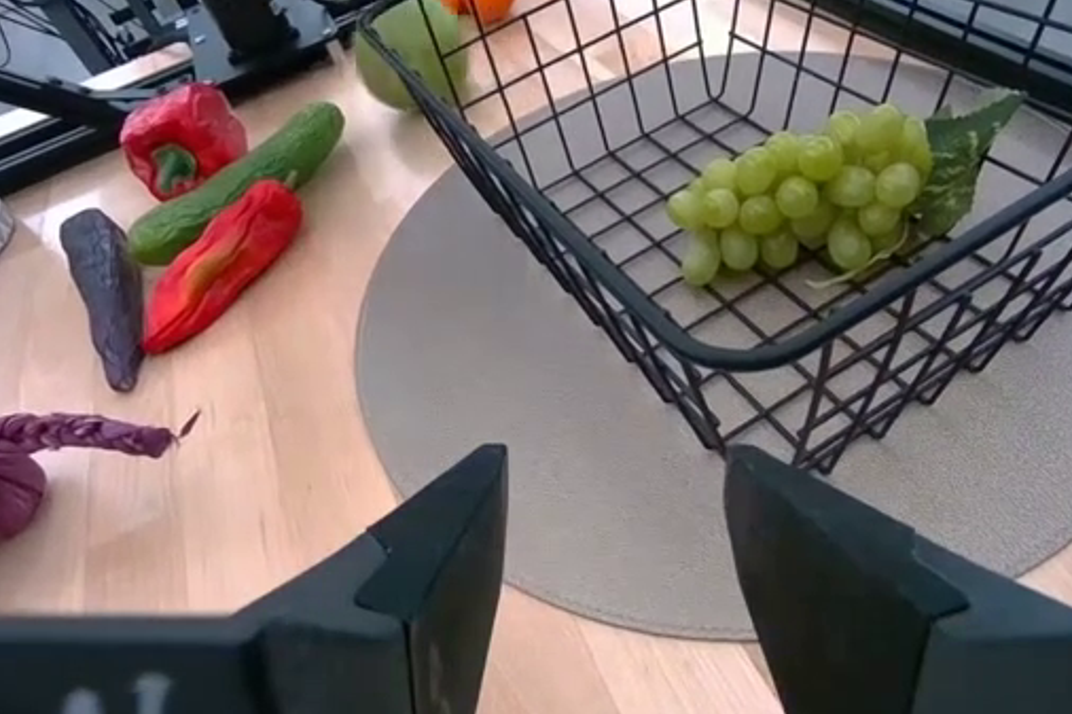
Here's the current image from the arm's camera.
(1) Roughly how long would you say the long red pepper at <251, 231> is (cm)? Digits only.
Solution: 12.2
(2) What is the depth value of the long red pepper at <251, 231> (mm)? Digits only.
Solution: 399
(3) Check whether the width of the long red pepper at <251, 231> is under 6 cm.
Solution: Yep
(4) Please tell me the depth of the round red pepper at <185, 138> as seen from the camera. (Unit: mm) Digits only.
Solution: 449
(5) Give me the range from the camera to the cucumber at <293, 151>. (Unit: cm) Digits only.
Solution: 44.7
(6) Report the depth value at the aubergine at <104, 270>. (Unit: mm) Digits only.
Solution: 404
